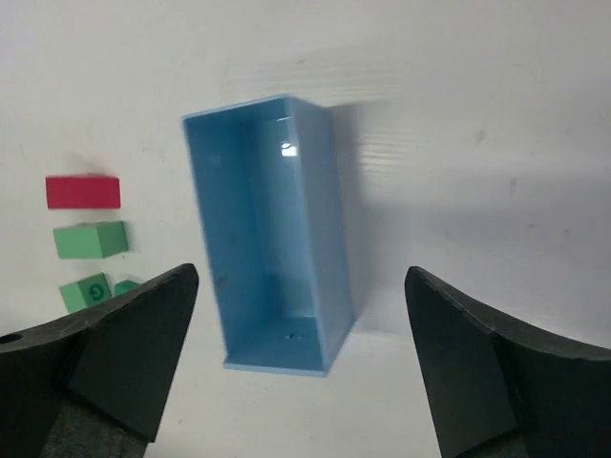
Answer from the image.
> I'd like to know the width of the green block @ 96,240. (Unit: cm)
3 centimeters
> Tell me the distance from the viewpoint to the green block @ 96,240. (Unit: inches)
13 inches
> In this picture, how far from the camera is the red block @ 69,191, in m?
0.34 meters
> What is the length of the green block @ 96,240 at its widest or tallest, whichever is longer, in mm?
66 millimeters
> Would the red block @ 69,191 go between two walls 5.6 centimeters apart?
yes
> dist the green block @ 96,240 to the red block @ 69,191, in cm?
5 centimeters
